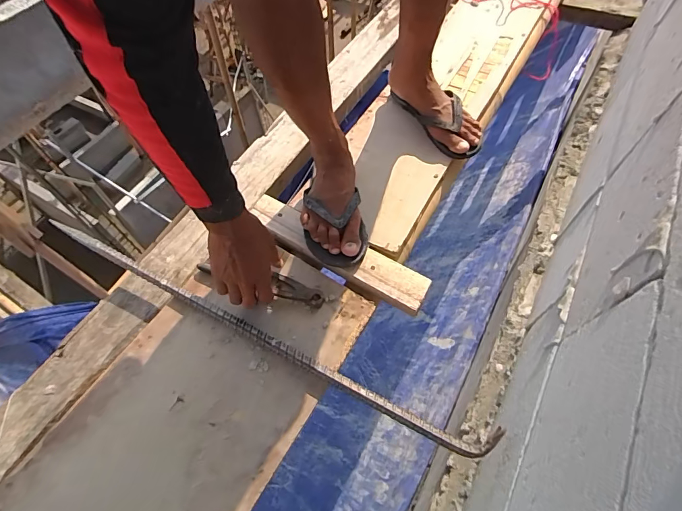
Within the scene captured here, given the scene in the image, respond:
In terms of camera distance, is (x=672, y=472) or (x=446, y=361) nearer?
(x=672, y=472)

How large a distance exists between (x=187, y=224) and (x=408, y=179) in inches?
17.16

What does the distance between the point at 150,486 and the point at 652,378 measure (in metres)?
0.557

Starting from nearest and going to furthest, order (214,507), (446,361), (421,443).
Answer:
(214,507), (421,443), (446,361)

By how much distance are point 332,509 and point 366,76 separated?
1128 mm

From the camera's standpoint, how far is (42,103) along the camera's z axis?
60.60 inches

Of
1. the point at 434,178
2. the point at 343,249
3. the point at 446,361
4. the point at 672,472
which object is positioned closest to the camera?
the point at 672,472

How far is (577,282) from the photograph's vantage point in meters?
0.538

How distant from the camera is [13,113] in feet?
4.831

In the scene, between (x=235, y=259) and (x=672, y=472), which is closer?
(x=672, y=472)

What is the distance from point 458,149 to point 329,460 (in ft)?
3.200

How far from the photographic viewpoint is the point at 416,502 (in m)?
0.910

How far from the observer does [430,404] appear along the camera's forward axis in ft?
3.410

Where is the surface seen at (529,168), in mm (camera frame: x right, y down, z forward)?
(678, -317, 1379)

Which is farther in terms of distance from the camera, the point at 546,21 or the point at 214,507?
the point at 546,21

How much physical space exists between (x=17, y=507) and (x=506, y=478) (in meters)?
0.600

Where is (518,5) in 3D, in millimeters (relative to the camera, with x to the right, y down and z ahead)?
(466, -659, 974)

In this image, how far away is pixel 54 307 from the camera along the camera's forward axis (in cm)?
231.6

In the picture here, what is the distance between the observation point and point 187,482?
0.511 m

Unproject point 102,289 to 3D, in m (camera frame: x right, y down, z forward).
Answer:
(-1.421, 0.195, 2.264)

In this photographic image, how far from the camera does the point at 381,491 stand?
0.980 metres

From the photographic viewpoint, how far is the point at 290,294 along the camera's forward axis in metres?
0.626

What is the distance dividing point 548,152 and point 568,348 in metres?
1.085
